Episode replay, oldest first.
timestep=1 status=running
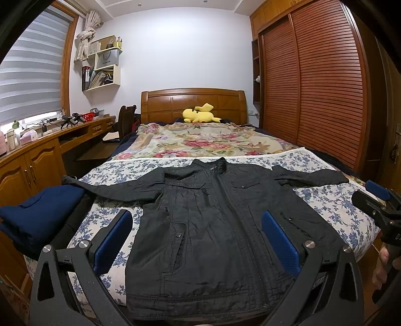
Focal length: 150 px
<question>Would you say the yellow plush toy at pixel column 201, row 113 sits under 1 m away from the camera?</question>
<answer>No</answer>
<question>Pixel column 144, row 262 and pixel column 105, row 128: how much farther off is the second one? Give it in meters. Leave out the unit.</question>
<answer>1.42</answer>
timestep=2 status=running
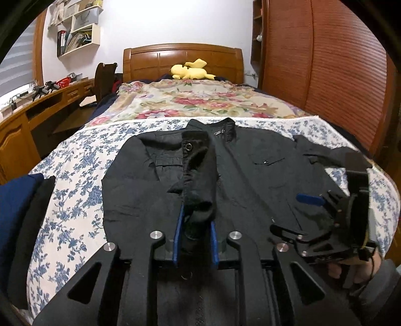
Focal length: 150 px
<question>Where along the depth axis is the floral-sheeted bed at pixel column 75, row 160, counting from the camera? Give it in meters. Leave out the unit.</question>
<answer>0.37</answer>
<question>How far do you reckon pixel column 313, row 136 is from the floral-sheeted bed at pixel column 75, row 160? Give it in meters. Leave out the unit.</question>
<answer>0.94</answer>
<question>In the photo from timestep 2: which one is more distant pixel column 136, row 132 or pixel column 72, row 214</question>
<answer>pixel column 136, row 132</answer>
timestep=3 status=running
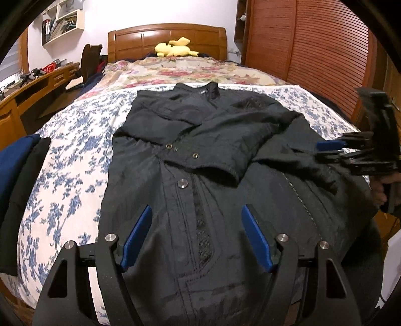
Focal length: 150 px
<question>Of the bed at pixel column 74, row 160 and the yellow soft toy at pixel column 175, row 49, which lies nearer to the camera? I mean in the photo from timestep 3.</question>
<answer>bed</answer>
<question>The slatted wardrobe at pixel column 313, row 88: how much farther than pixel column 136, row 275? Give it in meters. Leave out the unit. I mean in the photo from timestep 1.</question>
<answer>0.61</answer>
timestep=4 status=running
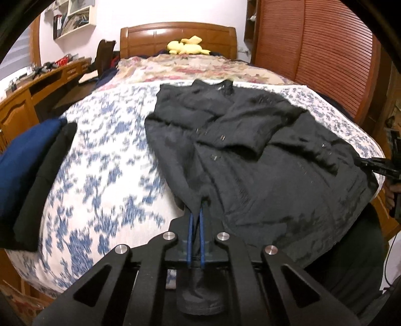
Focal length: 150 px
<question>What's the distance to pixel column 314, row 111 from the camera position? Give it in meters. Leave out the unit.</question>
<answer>0.54</answer>
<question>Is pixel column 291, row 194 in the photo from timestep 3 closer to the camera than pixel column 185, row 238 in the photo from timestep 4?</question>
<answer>No</answer>
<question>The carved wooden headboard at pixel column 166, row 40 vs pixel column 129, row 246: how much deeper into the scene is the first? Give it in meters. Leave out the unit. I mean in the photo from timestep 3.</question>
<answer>1.22</answer>
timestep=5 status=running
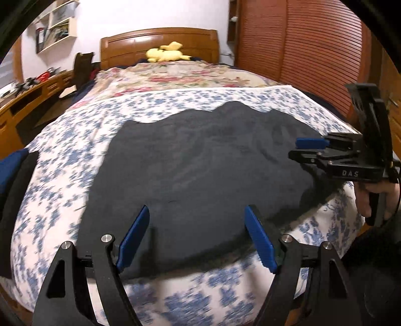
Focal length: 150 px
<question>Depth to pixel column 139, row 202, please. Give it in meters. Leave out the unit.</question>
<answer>0.16</answer>
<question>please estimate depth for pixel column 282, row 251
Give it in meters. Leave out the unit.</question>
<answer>0.06</answer>
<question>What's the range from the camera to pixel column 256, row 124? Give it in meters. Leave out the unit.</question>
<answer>0.30</answer>
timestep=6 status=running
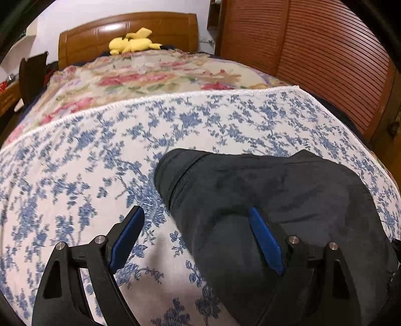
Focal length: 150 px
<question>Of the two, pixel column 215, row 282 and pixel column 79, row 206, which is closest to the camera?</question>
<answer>pixel column 215, row 282</answer>
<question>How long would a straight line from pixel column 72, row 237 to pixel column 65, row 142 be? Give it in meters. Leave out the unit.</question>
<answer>0.21</answer>
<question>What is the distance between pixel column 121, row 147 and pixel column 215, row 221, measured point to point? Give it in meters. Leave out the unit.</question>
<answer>0.20</answer>
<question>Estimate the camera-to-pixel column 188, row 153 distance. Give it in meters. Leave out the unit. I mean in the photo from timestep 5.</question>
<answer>0.22</answer>
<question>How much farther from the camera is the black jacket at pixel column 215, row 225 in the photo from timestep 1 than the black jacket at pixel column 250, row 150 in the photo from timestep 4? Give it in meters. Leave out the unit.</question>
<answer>0.11</answer>
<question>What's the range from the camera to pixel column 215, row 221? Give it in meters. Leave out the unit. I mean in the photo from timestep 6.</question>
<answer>0.12</answer>
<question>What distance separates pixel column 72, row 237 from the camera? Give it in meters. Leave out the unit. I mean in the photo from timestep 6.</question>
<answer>0.12</answer>
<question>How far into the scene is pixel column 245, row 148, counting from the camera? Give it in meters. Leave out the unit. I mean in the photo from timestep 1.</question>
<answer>1.04</answer>
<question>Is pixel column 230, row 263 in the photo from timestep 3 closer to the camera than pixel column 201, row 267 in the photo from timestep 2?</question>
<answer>Yes</answer>
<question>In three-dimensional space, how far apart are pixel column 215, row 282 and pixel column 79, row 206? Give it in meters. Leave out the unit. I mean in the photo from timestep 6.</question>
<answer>0.18</answer>
